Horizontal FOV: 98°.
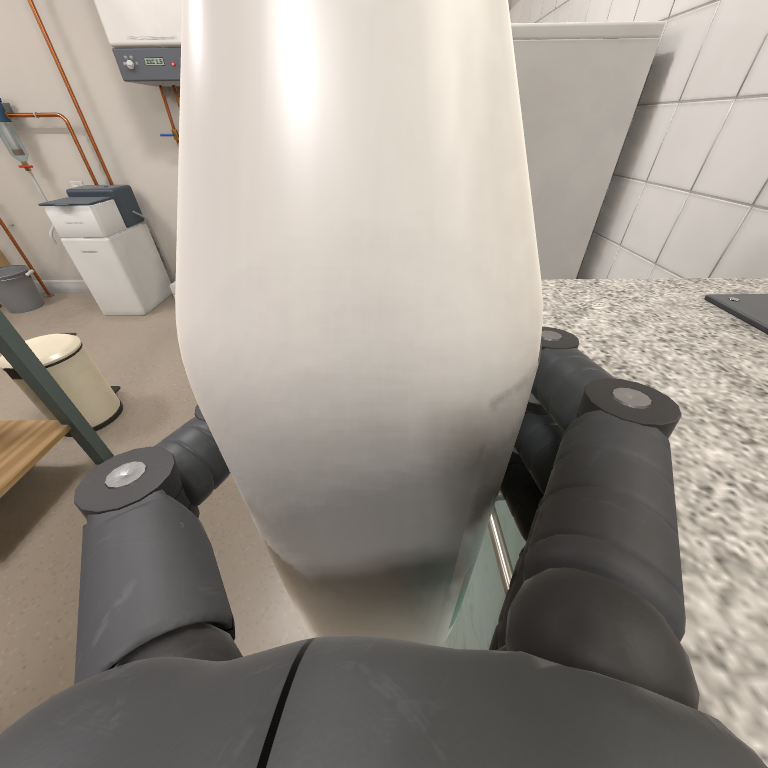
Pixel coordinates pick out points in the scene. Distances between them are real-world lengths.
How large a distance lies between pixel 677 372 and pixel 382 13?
0.29m

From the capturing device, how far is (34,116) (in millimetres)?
1931

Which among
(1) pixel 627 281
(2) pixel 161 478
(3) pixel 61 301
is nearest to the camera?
(2) pixel 161 478

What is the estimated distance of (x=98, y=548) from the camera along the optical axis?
2.62 inches

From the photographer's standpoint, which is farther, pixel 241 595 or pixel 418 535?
pixel 241 595

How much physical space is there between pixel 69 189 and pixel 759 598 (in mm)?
3088

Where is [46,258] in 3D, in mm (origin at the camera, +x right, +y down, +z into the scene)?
(-2546, -947, 2508)

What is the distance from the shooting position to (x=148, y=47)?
1602 mm

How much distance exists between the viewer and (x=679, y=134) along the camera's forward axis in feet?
2.42

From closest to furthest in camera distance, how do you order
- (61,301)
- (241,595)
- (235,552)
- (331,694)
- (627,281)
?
1. (331,694)
2. (627,281)
3. (241,595)
4. (235,552)
5. (61,301)

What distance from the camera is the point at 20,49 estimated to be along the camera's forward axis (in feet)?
5.96

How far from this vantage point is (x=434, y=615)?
108 millimetres

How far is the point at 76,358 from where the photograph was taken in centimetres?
131.3

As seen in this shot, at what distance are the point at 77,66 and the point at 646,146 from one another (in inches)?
111.75

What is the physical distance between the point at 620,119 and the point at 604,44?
0.16 m

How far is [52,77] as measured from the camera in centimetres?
188.6

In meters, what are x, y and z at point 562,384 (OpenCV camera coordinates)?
(0.044, 0.000, 0.083)

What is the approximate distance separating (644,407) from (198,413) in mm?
118

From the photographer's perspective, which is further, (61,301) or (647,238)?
(61,301)

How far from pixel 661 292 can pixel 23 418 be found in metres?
2.27

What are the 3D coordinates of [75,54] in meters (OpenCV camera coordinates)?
(-1.696, -1.812, 1.828)

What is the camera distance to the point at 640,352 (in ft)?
0.84

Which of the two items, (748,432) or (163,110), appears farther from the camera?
(163,110)
